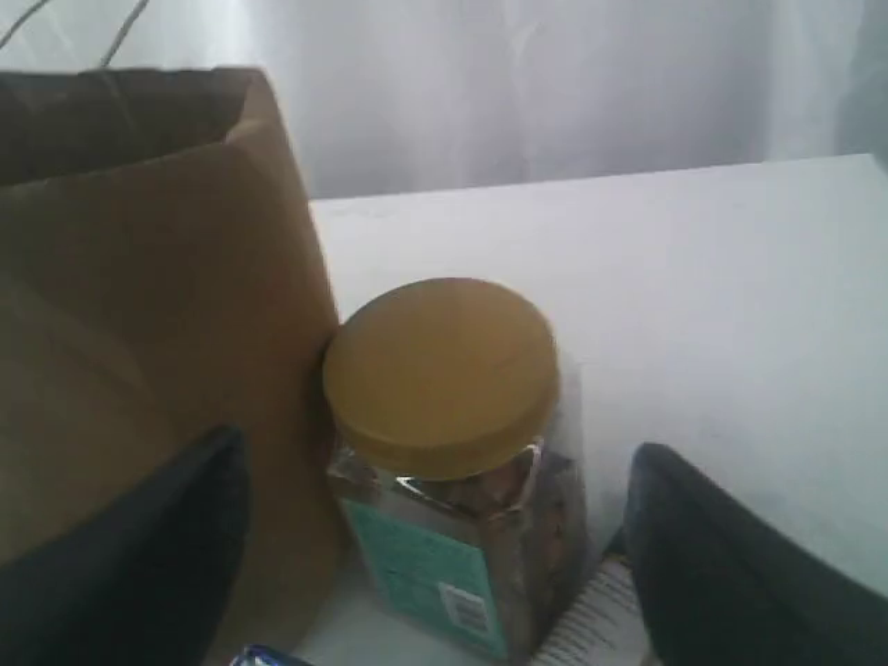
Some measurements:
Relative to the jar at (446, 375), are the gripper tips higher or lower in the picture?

The gripper tips are lower in the picture.

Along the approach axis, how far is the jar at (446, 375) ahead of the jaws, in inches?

The jar at (446, 375): 5.6 in.

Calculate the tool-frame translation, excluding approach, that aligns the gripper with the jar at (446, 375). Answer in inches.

It's 0.1 in to the right and 1.9 in down in the gripper's frame.

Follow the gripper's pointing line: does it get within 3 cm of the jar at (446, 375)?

No.

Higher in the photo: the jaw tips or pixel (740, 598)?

The jaw tips are higher in the photo.

